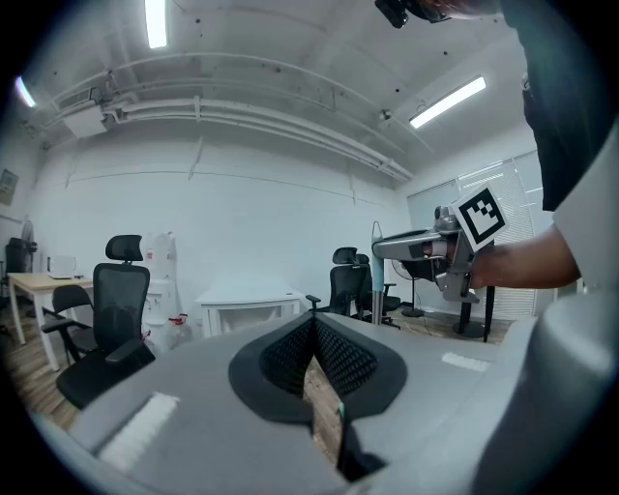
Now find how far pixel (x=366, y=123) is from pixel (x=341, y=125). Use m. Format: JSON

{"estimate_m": 0.42}

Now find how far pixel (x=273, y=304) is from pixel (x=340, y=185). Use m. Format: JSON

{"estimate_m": 1.93}

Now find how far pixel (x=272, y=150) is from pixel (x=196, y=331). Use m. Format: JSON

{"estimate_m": 2.39}

